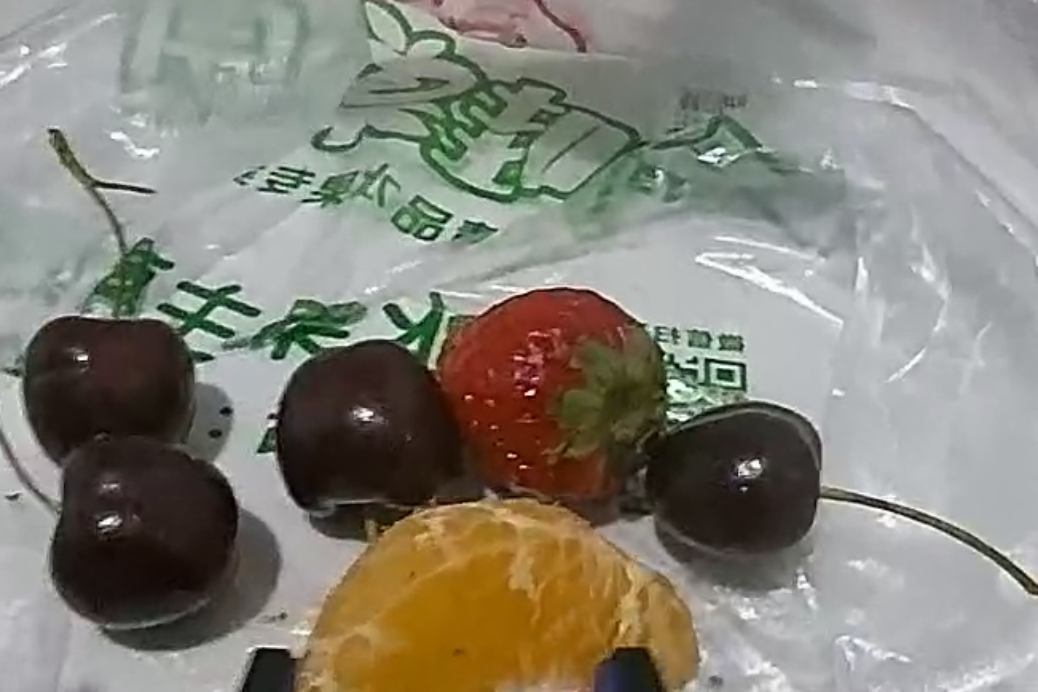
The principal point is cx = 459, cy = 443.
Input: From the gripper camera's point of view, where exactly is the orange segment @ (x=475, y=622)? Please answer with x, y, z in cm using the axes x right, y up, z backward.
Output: (0.3, -2.5, -11.8)
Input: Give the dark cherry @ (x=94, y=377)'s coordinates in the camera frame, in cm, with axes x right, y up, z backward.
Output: (-5.5, 0.6, -14.4)
